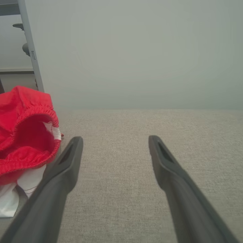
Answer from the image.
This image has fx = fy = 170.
sensor-to-pixel (106, 138) distance - 338 millimeters.
sensor-to-pixel (109, 154) distance - 295 millimeters.
sensor-to-pixel (75, 71) distance - 710 millimeters.
